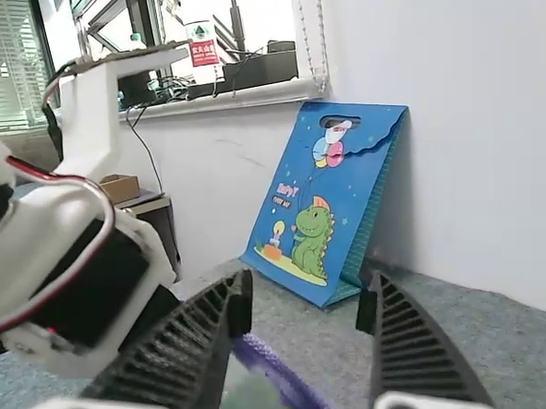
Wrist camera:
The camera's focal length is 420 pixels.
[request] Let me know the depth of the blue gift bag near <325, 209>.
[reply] 53.0 cm
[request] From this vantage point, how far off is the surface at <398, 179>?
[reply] 53.7 cm
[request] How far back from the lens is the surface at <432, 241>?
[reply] 52.1 cm
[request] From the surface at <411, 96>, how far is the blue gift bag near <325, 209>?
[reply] 17.2 cm
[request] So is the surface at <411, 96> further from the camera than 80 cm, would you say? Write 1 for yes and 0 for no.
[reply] 0
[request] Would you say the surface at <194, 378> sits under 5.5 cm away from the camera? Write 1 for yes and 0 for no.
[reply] 0
